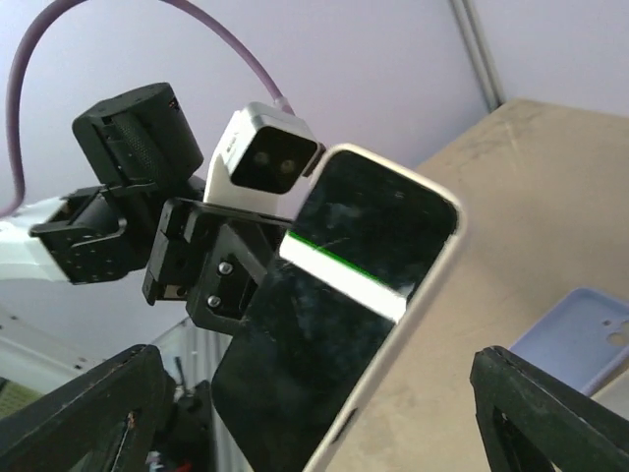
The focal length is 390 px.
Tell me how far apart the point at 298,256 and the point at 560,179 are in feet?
1.68

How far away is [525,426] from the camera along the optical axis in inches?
2.84

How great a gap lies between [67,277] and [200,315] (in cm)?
16.7

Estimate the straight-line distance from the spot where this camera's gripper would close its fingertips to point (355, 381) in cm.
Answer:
5.8

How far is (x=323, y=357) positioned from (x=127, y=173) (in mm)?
202

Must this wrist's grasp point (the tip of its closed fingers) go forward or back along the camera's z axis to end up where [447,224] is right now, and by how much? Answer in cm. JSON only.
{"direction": "forward", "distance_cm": 3.8}

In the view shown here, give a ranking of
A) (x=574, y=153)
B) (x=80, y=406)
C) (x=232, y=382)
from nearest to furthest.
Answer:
(x=80, y=406) → (x=232, y=382) → (x=574, y=153)

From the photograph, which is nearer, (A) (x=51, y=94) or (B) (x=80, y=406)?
(B) (x=80, y=406)

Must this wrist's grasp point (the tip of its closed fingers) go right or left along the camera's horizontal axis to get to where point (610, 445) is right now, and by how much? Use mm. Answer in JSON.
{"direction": "right", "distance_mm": 40}

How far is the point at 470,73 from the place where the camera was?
0.75m

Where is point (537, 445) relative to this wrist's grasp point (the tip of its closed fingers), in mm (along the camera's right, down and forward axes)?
(39, 5, -27)

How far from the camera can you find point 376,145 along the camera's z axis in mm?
766

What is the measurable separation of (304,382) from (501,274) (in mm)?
395

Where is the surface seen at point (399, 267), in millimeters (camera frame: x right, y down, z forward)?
(31, 12, 142)

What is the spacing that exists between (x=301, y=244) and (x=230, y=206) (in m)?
0.08

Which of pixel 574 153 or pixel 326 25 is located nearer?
pixel 574 153

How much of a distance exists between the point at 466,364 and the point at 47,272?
0.42 meters

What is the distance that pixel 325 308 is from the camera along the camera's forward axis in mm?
160

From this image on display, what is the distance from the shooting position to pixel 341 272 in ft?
0.52

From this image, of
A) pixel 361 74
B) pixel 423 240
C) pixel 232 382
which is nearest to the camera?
pixel 423 240

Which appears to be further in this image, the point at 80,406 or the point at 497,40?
the point at 497,40

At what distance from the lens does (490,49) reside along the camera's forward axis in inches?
28.11

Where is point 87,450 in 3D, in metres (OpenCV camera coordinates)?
(-0.040, 0.039, 0.068)

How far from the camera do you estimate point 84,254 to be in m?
0.29

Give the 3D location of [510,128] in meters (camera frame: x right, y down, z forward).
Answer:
(0.349, -0.188, 0.680)

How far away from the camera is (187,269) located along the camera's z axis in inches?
8.74

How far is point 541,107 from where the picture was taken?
26.50 inches
